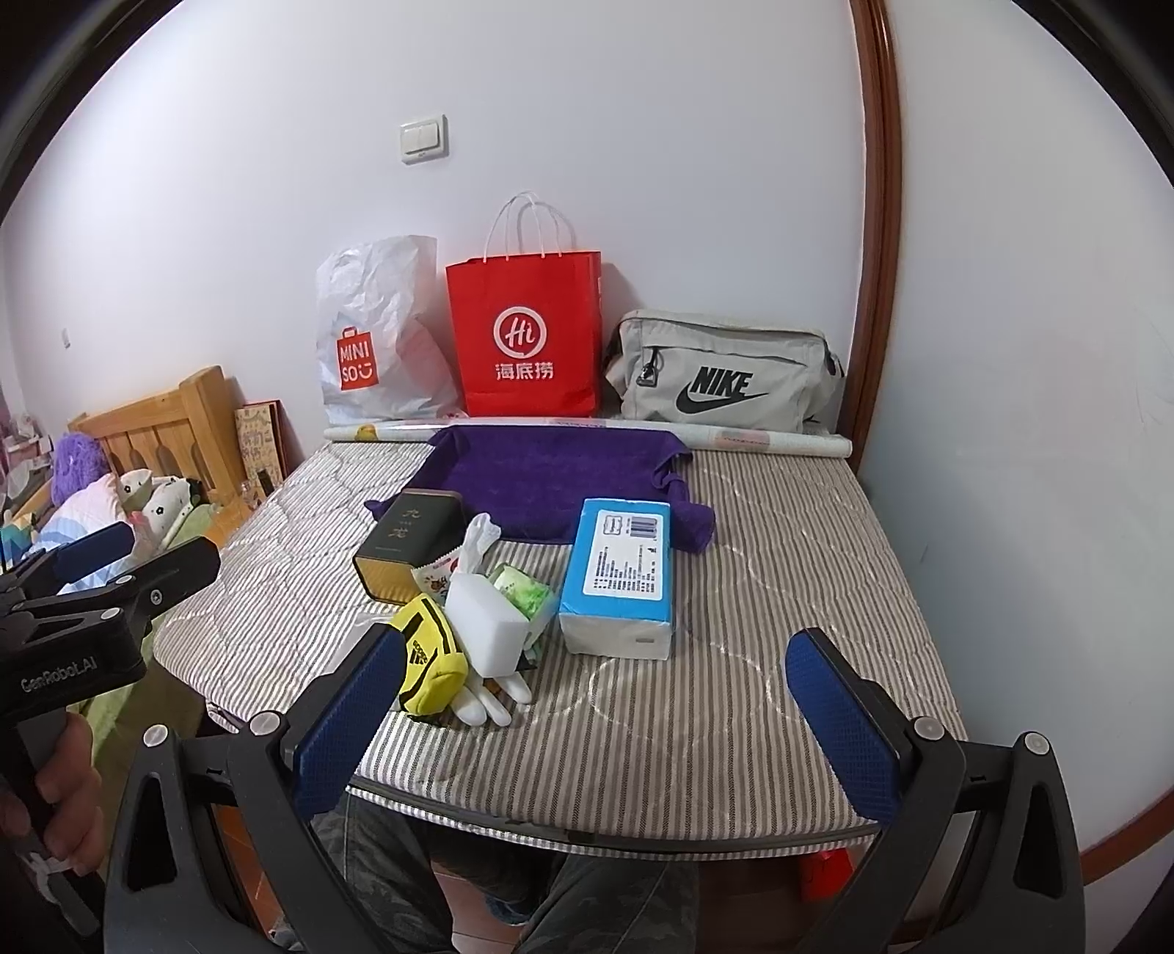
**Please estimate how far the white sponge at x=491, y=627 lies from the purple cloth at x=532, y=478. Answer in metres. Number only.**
0.320

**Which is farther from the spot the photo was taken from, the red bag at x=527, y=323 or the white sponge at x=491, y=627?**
red bag

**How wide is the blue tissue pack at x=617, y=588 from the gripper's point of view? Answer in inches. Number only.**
3.5

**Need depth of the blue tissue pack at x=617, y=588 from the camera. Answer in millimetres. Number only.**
367

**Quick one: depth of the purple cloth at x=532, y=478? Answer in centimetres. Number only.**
60.6

